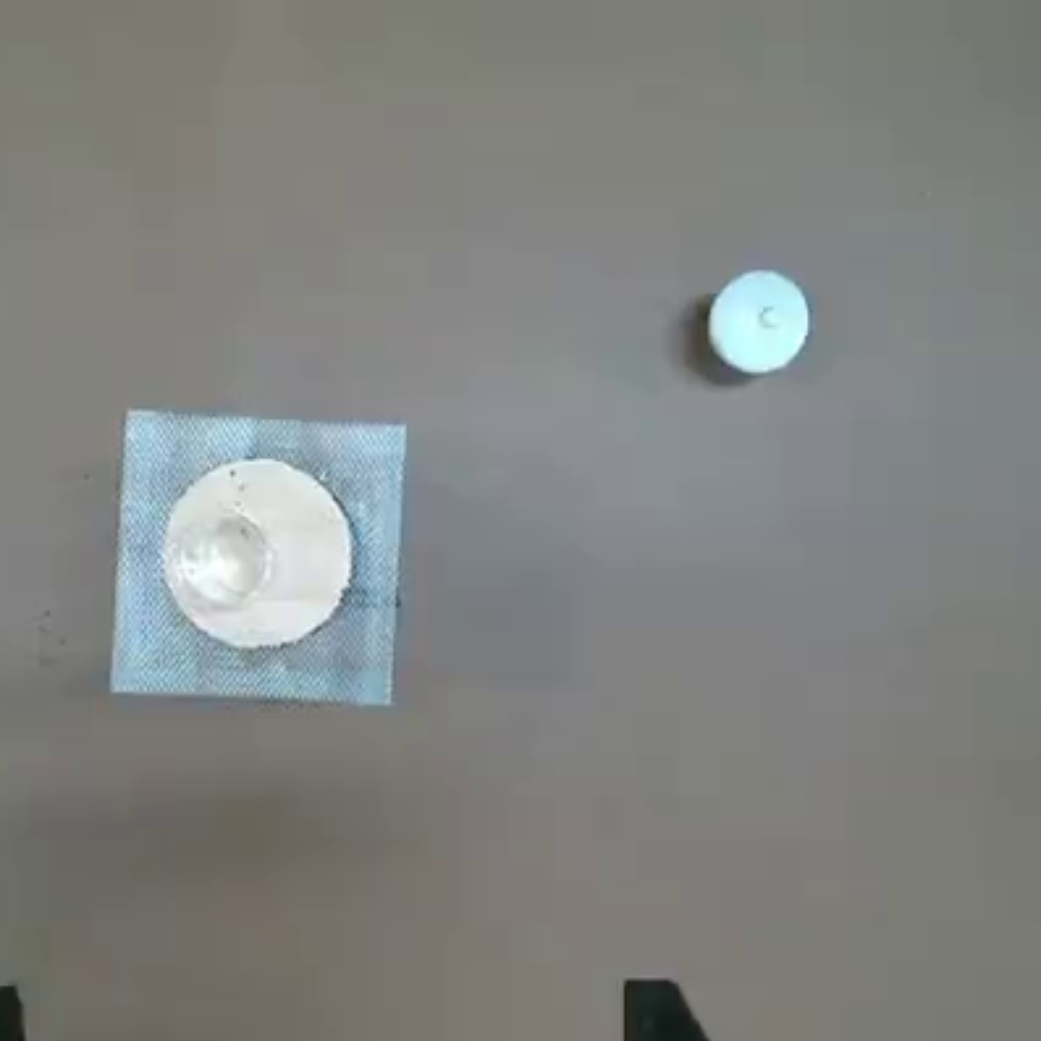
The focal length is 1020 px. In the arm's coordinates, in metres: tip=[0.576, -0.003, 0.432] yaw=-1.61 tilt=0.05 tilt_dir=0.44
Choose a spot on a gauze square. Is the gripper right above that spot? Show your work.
Gauze square: at (355, 656)
Spot straight below the gripper: (388, 706)
Offset right in the picture ≈ -0.015 m
Offset up in the picture ≈ 0.022 m
Picture right, in the arm's axes = (cos(yaw), sin(yaw)) = (cos(-1.61), sin(-1.61)) = (-0.039, -0.999)
Picture up, in the arm's axes = (-sin(yaw), cos(yaw)) = (0.999, -0.039)
Move = offset right * picture right + offset up * picture up = -0.015 * (-0.039, -0.999) + 0.022 * (0.999, -0.039) = (0.023, 0.014) m
Goal = tip + move = (0.576, -0.003) + (0.023, 0.014) = (0.599, 0.011) m
Length of the move = sqrt(0.023^2 + 0.014^2) = 0.027 m
Lined up (within 0.02 m)? 0.027 >= 0.02, so no
